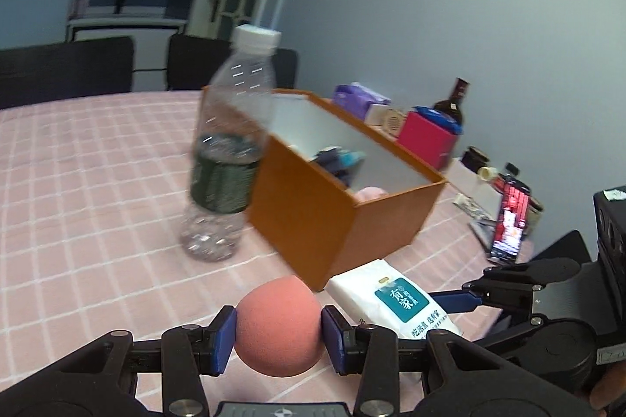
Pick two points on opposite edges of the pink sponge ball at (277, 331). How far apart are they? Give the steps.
Actual size: about 4.7 cm
Opposite edges: (275, 279), (279, 377)
Size in pixels = sqrt((279 - 275)^2 + (377 - 279)^2) = 98 px
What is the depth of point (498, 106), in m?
0.662
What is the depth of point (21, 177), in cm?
34.2
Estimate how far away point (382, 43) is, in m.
0.877
